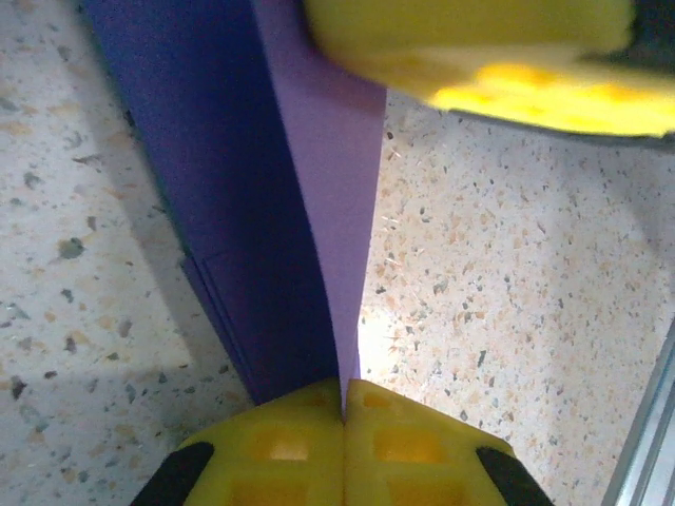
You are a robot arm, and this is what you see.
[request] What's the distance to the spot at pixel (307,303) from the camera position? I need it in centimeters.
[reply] approximately 9.0 cm
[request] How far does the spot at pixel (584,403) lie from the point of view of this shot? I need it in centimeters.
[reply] approximately 15.9 cm
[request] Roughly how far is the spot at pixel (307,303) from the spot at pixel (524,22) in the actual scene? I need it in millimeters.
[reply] approximately 66 mm
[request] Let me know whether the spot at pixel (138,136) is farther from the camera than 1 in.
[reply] yes
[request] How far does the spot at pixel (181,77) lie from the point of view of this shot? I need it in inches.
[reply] approximately 3.0 in
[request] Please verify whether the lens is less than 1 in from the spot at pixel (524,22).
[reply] no
